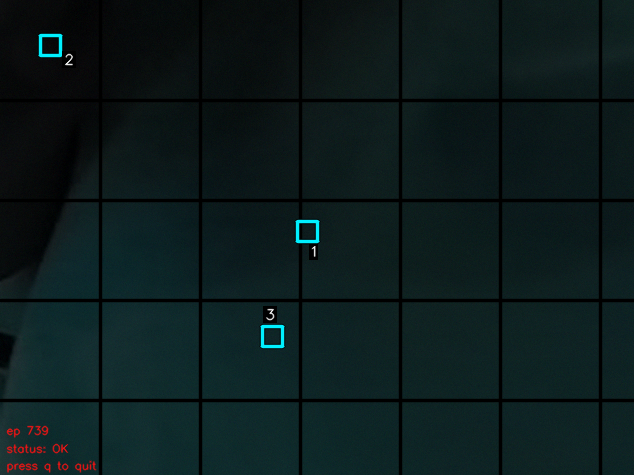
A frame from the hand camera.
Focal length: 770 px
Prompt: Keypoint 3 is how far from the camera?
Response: 8.0 cm

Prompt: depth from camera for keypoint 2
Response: 6.8 cm

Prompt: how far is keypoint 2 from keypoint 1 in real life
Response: 3.3 cm

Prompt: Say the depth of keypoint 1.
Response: 8.3 cm

